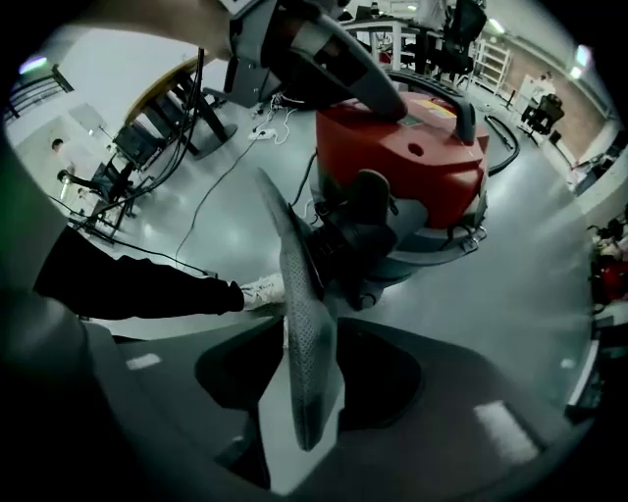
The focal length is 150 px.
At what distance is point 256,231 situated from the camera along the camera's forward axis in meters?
0.603

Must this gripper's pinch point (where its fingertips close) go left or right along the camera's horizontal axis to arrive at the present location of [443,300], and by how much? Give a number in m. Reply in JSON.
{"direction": "right", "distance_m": 0.445}

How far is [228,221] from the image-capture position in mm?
660

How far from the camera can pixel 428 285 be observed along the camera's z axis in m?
0.422

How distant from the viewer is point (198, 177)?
0.910m

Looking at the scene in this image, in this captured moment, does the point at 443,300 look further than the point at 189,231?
No

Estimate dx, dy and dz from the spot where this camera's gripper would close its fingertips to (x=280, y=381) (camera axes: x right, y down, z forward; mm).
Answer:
(-108, 413, 290)

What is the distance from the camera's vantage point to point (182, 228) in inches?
28.65

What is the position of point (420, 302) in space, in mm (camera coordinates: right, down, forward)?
(355, 187, 413)

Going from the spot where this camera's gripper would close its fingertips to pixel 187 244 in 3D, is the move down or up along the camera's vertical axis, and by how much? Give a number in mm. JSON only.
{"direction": "up", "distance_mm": 63}

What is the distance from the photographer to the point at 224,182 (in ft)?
2.577

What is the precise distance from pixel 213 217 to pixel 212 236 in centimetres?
12.3

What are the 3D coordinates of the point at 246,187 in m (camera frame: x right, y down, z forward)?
(-0.356, -0.313, 0.719)

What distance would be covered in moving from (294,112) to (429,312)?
5.049 feet

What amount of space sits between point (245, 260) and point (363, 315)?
0.484 m

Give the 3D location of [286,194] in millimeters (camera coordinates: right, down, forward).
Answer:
(-125, -235, 643)

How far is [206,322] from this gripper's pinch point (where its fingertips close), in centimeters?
65.1

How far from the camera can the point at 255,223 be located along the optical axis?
62.0cm

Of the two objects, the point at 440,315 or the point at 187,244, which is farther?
the point at 187,244

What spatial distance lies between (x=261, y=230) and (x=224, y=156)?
0.850 metres

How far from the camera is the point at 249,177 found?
0.745m

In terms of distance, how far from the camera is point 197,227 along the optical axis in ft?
2.278

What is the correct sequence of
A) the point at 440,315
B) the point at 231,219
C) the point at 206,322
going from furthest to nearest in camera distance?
the point at 231,219 > the point at 206,322 > the point at 440,315

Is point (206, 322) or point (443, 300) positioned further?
point (206, 322)

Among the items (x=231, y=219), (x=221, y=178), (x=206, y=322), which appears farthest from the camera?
(x=221, y=178)

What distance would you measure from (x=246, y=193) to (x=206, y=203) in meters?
0.300

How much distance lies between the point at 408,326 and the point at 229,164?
1300 mm
